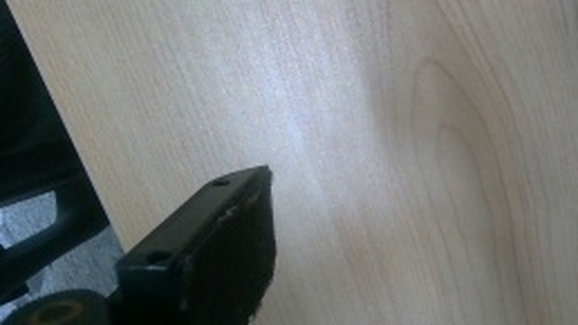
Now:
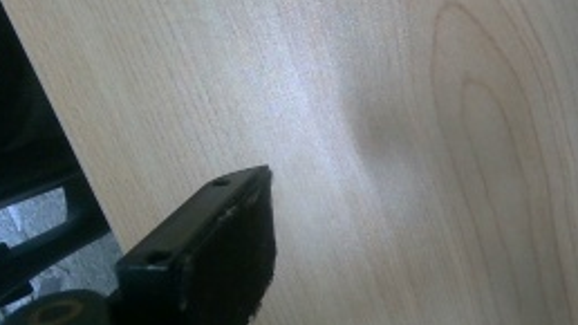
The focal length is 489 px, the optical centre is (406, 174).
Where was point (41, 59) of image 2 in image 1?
[61, 90]
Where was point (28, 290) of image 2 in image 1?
[24, 290]
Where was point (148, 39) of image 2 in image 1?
[160, 76]
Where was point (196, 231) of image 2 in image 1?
on the gripper
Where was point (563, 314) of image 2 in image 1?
out of view
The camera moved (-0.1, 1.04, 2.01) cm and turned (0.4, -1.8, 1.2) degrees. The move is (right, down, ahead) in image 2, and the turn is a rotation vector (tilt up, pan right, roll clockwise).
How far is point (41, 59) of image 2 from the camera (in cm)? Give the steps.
Match in image 1: (61, 90)
Lens distortion: small
Without the rotation = (61, 90) rotated by (-0.4, 1.8, -1.2) degrees = (82, 102)
Parallax in y = 102 - 59 = 43 px
Pixels from centre = 102 - 174 = -72 px
Depth = (focal length · move down - pixels from centre · move ahead) / parallax = (489 · 1.04 - (-72) · 2.01) / 43 = (508.56 - (-144.72)) / 43 = 653.28 / 43 = 15.2 cm
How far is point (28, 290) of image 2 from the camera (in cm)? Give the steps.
Match in image 1: (24, 290)
Lens distortion: small
Without the rotation = (24, 290) rotated by (-0.4, 1.8, -1.2) degrees = (50, 298)
Parallax in x = 50 - 28 = 22 px
Pixels from centre = 50 - 406 = -356 px
Depth = (focal length · move right - pixels from centre · move ahead) / parallax = (489 · (-0.1) - (-356) · 2.01) / 22 = (-48.9 - (-715.56)) / 22 = 666.66 / 22 = 30.3 cm
